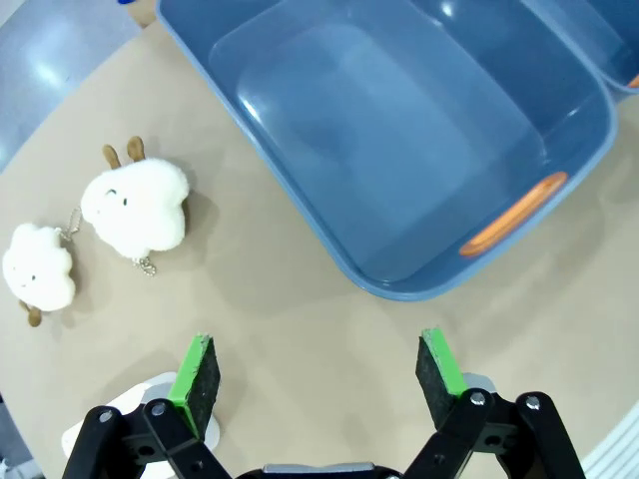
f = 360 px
Query: In this image, which is closer: the point at column 49, row 126 or the point at column 154, row 352?
Result: point at column 154, row 352
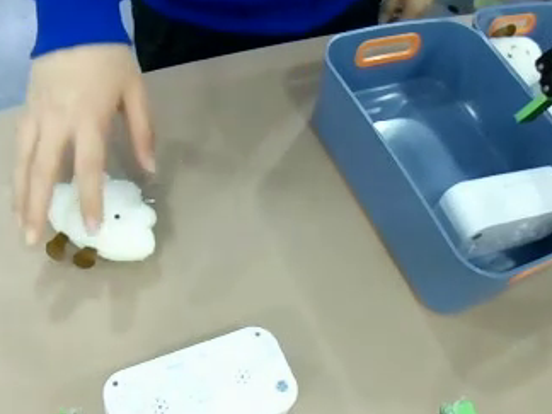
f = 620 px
Query: In this image, which is closer: the point at column 401, row 193 or the point at column 167, row 377?
Result: point at column 167, row 377
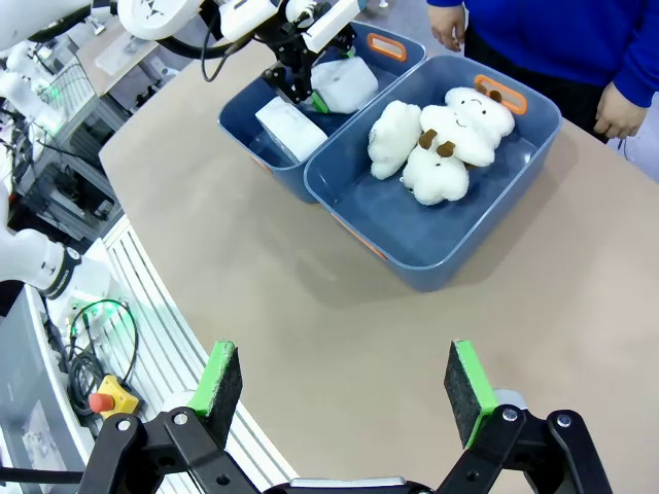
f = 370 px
Query: In this image, which is closer: the point at column 564, row 460 or the point at column 615, row 374?
Result: point at column 564, row 460
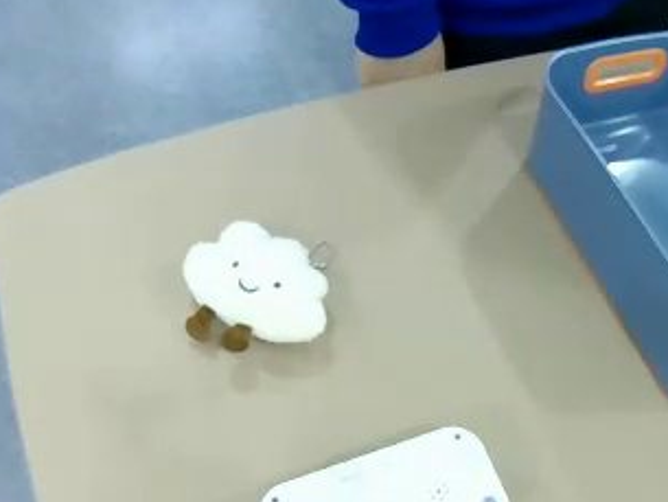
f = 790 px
Query: In this image, which is closer: the point at column 520, row 220 or the point at column 73, row 476?
Result: point at column 73, row 476
